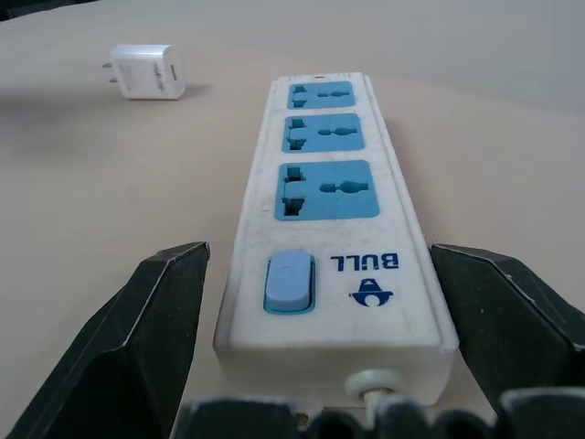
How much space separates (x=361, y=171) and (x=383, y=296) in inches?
2.15

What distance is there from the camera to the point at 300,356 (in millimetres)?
80

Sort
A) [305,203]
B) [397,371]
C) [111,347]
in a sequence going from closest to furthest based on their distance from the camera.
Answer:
1. [111,347]
2. [397,371]
3. [305,203]

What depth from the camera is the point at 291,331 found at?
3.21 inches

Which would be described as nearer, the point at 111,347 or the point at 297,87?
the point at 111,347

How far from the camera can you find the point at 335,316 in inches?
3.28

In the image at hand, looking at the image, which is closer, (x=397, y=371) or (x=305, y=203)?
(x=397, y=371)

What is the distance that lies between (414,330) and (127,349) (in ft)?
0.189

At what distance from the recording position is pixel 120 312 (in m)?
0.062

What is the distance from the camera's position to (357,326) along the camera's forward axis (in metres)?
0.081

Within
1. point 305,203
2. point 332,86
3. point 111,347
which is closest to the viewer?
point 111,347

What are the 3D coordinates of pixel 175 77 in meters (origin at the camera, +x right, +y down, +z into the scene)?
(-0.081, -0.103, 0.261)

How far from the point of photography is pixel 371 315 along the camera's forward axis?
8.3 centimetres

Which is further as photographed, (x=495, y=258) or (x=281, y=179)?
(x=281, y=179)

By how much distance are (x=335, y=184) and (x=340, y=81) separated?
0.093 meters

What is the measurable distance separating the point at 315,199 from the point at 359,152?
0.034m

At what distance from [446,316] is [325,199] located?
5.1 centimetres

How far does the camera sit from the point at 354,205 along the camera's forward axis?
113 millimetres

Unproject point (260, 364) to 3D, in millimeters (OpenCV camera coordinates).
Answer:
(-6, 33, 82)

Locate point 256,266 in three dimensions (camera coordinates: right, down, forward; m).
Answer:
(-0.008, 0.013, 0.097)

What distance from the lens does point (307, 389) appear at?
8.8 cm

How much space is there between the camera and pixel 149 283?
0.226 feet

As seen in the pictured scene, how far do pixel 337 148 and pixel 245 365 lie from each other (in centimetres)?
8.9
